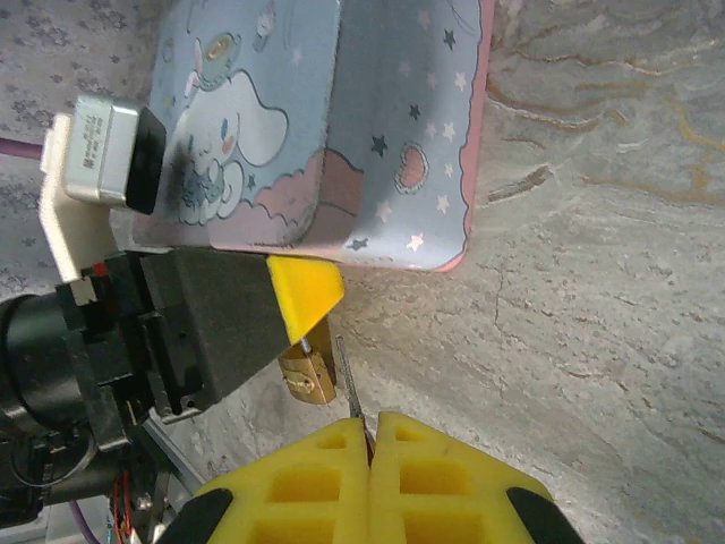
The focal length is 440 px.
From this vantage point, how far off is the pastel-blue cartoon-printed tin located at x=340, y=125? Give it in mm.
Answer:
113
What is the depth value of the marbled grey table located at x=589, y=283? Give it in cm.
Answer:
13.5
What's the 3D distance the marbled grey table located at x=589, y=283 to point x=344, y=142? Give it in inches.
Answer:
3.4
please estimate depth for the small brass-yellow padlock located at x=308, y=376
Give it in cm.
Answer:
20.4
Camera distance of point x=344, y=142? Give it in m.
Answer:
0.114
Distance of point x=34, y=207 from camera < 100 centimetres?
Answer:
yes
